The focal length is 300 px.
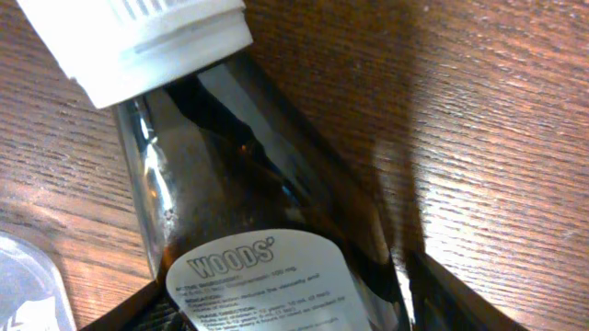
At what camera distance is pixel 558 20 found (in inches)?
2.50

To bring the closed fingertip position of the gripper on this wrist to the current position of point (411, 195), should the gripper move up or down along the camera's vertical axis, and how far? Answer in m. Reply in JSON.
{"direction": "up", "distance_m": 0.026}

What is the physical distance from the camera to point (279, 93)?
0.070 metres

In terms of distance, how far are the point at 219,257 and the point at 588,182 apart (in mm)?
99

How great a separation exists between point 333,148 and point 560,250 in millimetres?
80

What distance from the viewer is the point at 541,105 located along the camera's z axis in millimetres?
72

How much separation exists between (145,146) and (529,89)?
0.088 metres

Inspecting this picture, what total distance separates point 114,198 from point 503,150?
0.363 ft

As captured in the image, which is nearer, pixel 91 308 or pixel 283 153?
pixel 283 153

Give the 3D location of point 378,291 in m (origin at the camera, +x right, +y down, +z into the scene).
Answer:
(0.023, 0.033, 0.078)

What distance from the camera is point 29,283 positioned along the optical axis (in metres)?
0.107

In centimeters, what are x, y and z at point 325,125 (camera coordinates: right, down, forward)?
(0.9, -1.0, 7.6)

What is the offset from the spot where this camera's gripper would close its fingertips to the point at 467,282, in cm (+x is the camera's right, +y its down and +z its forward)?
(5.9, 0.5, 0.5)

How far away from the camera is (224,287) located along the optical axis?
0.067 metres

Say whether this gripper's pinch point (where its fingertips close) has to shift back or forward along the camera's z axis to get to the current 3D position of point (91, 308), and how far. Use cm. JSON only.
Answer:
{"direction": "forward", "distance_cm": 2.0}

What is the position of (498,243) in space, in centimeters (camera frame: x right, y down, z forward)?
(6.4, 2.4, 9.1)

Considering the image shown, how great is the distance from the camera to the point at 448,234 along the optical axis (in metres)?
0.091

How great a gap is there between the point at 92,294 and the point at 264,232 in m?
0.090

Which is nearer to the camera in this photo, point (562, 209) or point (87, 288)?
point (562, 209)

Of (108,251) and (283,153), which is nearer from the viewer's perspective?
(283,153)

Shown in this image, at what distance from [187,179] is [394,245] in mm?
66

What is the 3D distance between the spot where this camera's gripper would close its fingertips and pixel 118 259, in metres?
0.060

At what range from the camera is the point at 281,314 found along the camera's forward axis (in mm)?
70

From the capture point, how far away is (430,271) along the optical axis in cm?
7.9

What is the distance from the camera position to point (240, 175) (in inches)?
2.43
